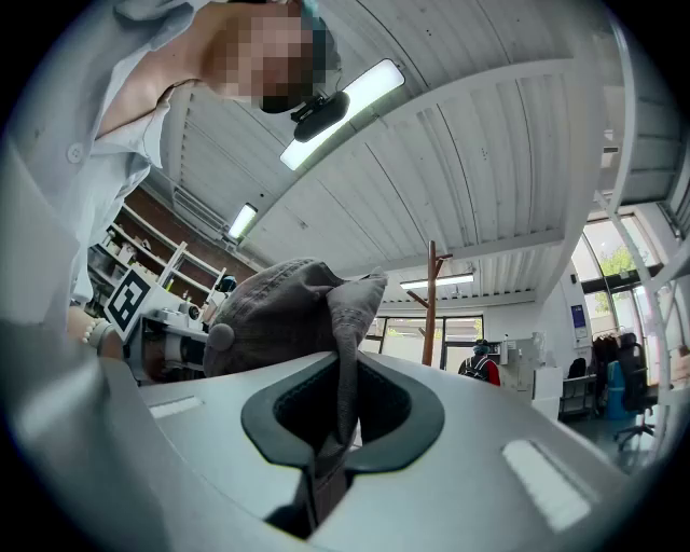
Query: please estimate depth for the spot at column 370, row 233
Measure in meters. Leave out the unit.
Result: 2.427
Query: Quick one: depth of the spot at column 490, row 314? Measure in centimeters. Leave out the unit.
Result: 285.9
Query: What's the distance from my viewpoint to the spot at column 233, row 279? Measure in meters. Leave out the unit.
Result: 1.758
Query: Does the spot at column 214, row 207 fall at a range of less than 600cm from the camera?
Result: Yes
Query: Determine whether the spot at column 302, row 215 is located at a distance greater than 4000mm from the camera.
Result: No
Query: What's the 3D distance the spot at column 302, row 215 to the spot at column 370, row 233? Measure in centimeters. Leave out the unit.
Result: 109.7
